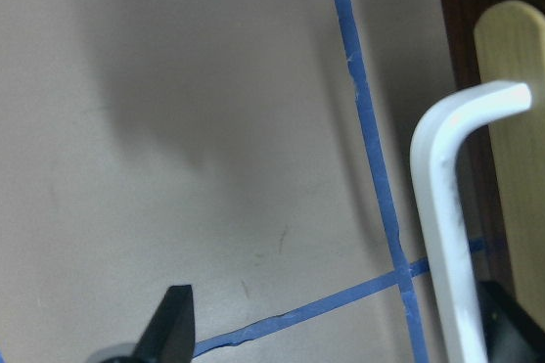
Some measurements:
the white handle located at <477, 106> left-right relation to gripper - right
gripper-frame vertical shift to the white handle located at <477, 106> - up by 6 centimetres
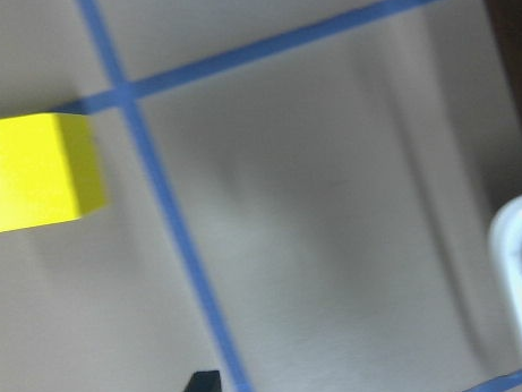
the block located at <36, 172> left-right relation to gripper - left
gripper-frame vertical shift to the block located at <36, 172> - up by 6 centimetres
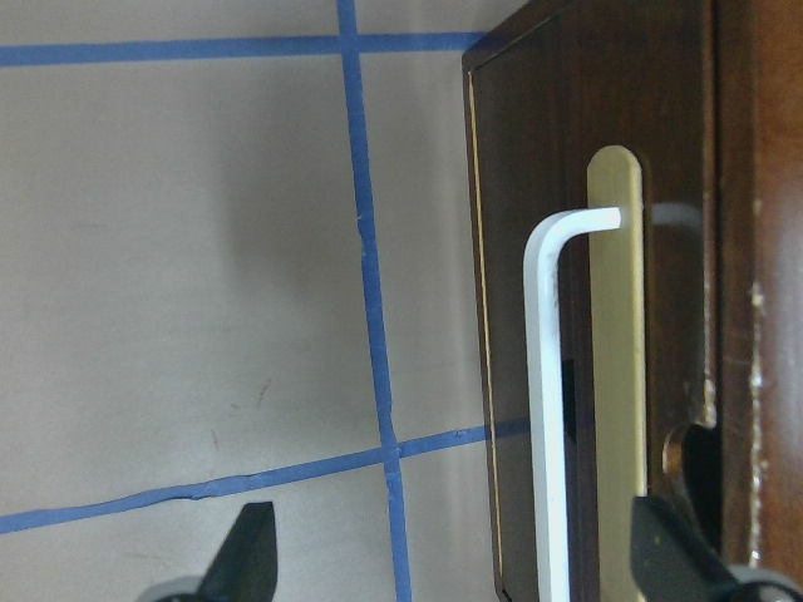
the white handle located at <553, 232> left-right relation to gripper - right
gripper-frame vertical shift to the white handle located at <553, 232> - up by 8 centimetres
